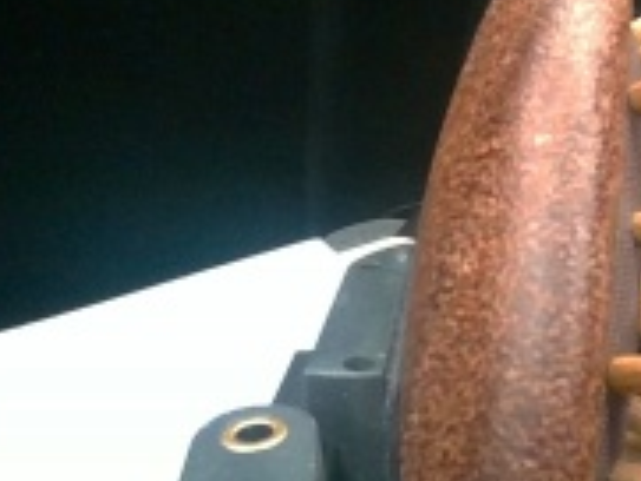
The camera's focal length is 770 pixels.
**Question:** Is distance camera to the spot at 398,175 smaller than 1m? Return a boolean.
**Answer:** False

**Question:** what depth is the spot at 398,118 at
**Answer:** 1.47m.

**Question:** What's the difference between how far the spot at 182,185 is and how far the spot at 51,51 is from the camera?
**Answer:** 0.21m.

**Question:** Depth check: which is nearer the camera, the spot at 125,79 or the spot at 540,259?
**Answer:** The spot at 540,259.

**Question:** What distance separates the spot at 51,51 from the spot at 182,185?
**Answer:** 0.29m.

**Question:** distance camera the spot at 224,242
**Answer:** 1.39m.

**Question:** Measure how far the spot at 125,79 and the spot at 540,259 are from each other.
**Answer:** 1.15m.

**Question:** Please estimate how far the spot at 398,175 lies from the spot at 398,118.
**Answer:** 0.13m.

